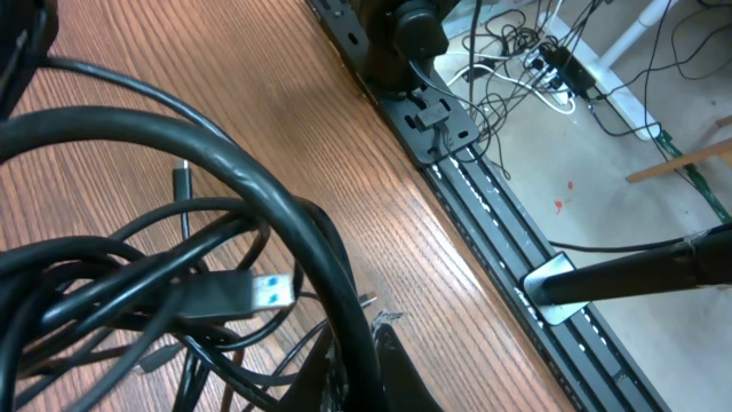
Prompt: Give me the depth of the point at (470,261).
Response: roughly 34.1 cm

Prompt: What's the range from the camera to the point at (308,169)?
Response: roughly 35.9 cm

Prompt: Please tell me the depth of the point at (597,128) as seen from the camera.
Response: roughly 136.9 cm

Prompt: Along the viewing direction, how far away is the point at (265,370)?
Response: roughly 30.3 cm

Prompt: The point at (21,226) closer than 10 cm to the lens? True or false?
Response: false

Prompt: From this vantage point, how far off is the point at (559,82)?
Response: roughly 140.0 cm

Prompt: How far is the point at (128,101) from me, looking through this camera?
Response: roughly 37.0 cm

